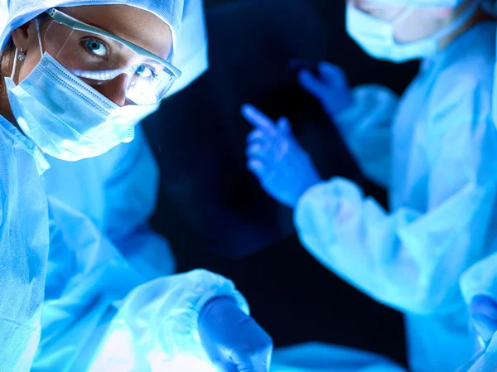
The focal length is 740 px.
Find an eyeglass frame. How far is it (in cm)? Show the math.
Position in the image: (110, 36)
Opposite edges: (47, 11), (180, 70)
Size in pixels = sqrt((180 - 47)**2 + (70 - 11)**2) = 145 px
Physical size ~ 14.4 cm
Distance = focal length * physical size / size in pixels = 740 * 14.4 / 145 = 73.5 cm
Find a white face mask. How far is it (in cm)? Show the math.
Position in the image: (69, 113)
Opposite edges: (7, 87), (132, 138)
Size in pixels = sqrt((132 - 7)**2 + (138 - 87)**2) = 135 px
Physical size ~ 13.9 cm
Distance = focal length * physical size / size in pixels = 740 * 13.9 / 135 = 76.2 cm
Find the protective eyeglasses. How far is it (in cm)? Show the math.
Position in the image: (108, 59)
Opposite edges: (47, 29), (170, 87)
Size in pixels = sqrt((170 - 47)**2 + (87 - 29)**2) = 136 px
Physical size ~ 13.9 cm
Distance = focal length * physical size / size in pixels = 740 * 13.9 / 136 = 75.6 cm
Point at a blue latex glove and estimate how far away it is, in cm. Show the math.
Position in the image: (278, 158)
Opposite edges: (248, 104), (300, 196)
Size in pixels = sqrt((300 - 248)**2 + (196 - 104)**2) = 106 px
Physical size ~ 15.6 cm
Distance = focal length * physical size / size in pixels = 740 * 15.6 / 106 = 108.9 cm
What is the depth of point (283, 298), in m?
1.24
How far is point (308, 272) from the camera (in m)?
1.27
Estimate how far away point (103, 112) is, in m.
0.77
